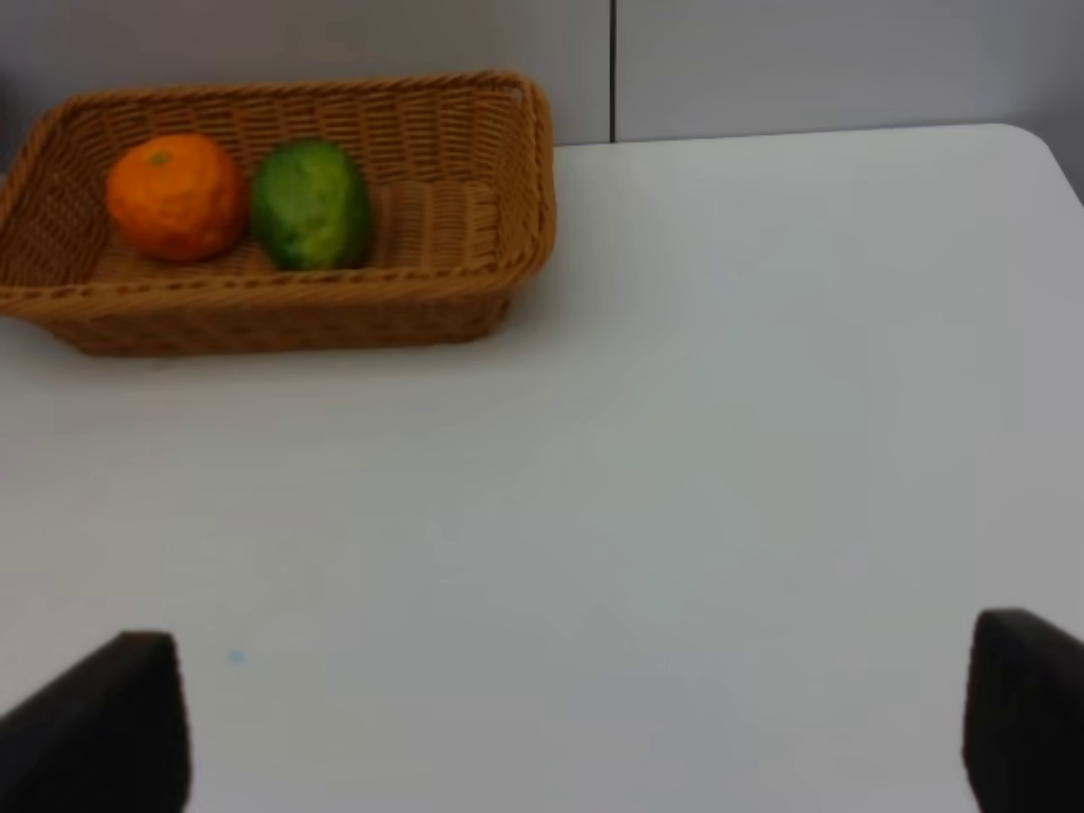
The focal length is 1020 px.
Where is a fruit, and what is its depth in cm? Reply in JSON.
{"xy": [175, 190], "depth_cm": 53.4}
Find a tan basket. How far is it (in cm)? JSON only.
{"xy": [453, 148], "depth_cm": 61.1}
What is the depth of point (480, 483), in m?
0.467
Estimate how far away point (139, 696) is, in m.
0.107
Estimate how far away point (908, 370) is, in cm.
49.9
